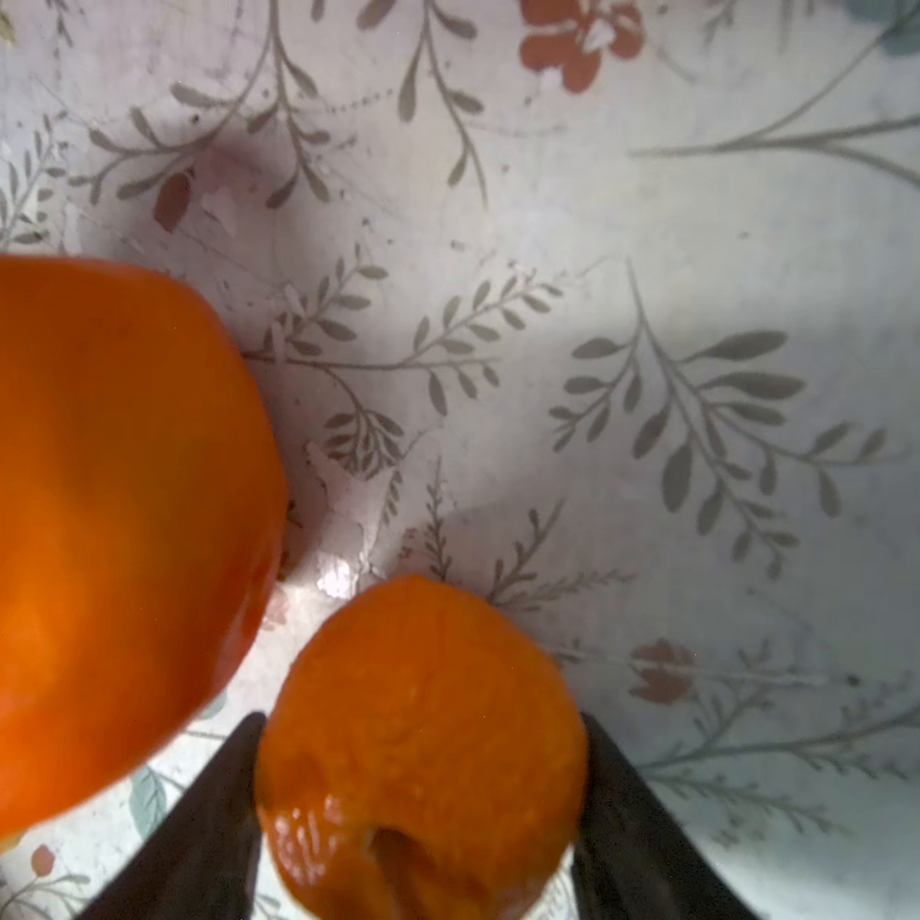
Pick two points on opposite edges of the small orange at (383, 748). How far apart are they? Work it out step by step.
Real span ≈ 5.1 cm
Edges: (260, 748), (586, 748)
Span in the image = 586 - 260 = 326 px
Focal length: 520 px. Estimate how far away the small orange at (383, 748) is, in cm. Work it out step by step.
Depth = focal length · real span / span in the image = 520 · 5.1 / 326 = 8.1 cm
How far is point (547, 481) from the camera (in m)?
0.10
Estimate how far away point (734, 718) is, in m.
0.09
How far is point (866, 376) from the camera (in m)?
0.08
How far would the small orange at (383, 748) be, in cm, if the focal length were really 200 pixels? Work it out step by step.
Depth = focal length · real span / span in the image = 200 · 5.1 / 326 = 3.1 cm
